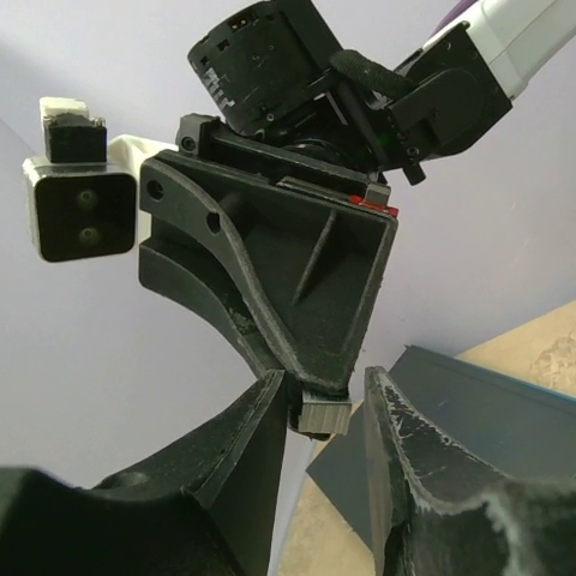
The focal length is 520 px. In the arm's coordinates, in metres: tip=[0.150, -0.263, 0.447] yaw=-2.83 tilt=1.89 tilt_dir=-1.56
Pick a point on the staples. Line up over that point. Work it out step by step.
Staples: pixel (323, 415)
Going straight down, the gripper lands at: (326, 379)
Offset right in the image ≈ -0.003 m
Offset up in the image ≈ -0.010 m
Image right, in the arm's axes = (cos(yaw), sin(yaw)) = (cos(-2.83), sin(-2.83)) = (-0.952, -0.307)
Image up, in the arm's axes = (-sin(yaw), cos(yaw)) = (0.307, -0.952)
Move = offset right · image right + offset up · image up = -0.003 · (-0.952, -0.307) + (-0.010) · (0.307, -0.952) = (0.000, 0.010) m
New position = tip + move = (0.150, -0.263) + (0.000, 0.010) = (0.150, -0.253) m
Length of the move = √(0.000² + 0.010²) = 0.010 m
Lined up before moving (within 0.02 m)? 0.010 < 0.02, so yes
